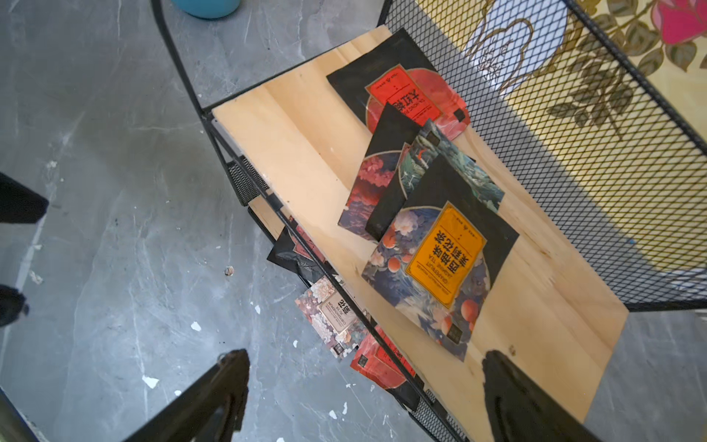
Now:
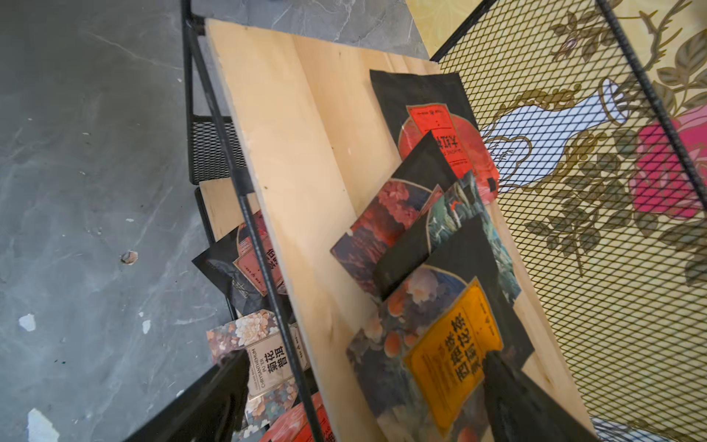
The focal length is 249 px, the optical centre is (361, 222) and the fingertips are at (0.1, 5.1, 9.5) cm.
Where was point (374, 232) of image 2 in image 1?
[363, 200]
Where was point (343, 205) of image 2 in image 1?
[339, 190]
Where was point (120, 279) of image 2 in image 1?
[230, 286]
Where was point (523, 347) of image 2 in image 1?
[509, 236]
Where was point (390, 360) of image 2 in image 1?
[394, 274]
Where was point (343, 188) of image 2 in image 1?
[336, 178]
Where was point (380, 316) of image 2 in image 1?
[379, 251]
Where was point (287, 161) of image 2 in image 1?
[294, 178]
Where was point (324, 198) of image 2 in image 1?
[325, 191]
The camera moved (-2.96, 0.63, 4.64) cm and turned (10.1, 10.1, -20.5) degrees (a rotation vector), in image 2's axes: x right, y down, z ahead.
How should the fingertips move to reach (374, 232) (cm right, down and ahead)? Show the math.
Same point in image 1: (363, 200)
Lens distortion: small
Without the rotation = (363, 200) rotated by (-10.1, -10.1, 20.5) degrees = (319, 237)
Shift in x = 319 - 374 = -55 px
Pixels from centre = 319 - 361 = -42 px
Depth = (focal length * move right - pixels from centre * move ahead) / shift = (249 * (-2.96) - (-42) * 4.64) / (-55) = (-737.04 - (-194.88)) / (-55) = -542.16 / (-55) = 9.9 cm
Right of the camera = (x - centre x) * depth / focal length = (374 - 361) * 9.9 / 249 = 0.5 cm
Down from the camera = (y - centre y) * depth / focal length = (232 - 222) * 9.9 / 249 = 0.4 cm
Offset = (right, down, depth) - fingertips = (0.5, 0.4, 9.9) - (0.1, 5.1, 9.5) = (0.4, -4.7, 0.4) cm
Would closing now pinch that exact spot? no
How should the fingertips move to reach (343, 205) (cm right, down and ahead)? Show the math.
Same point in image 1: (339, 190)
Lens distortion: small
Without the rotation = (339, 190) rotated by (-10.1, -10.1, 20.5) degrees = (300, 219)
Shift in x = 300 - 343 = -43 px
Pixels from centre = 300 - 361 = -61 px
Depth = (focal length * move right - pixels from centre * move ahead) / shift = (249 * (-2.96) - (-61) * 4.64) / (-43) = (-737.04 - (-283.04)) / (-43) = -454 / (-43) = 10.6 cm
Right of the camera = (x - centre x) * depth / focal length = (343 - 361) * 10.6 / 249 = -0.8 cm
Down from the camera = (y - centre y) * depth / focal length = (205 - 222) * 10.6 / 249 = -0.7 cm
Offset = (right, down, depth) - fingertips = (-0.8, -0.7, 10.6) - (0.1, 5.1, 9.5) = (-0.9, -5.8, 1.1) cm
Would closing now pinch that exact spot? no
